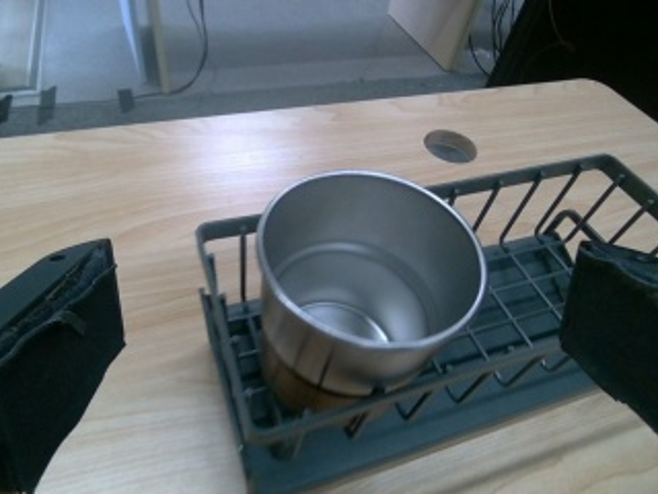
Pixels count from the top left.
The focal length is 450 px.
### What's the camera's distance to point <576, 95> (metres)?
about 0.512m

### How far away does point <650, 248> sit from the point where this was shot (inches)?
about 14.5in

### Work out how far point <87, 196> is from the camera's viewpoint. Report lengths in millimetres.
about 321mm

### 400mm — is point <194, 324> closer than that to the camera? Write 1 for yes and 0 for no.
1

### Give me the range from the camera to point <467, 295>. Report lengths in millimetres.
about 160mm

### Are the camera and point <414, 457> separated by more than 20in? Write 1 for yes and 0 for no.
0

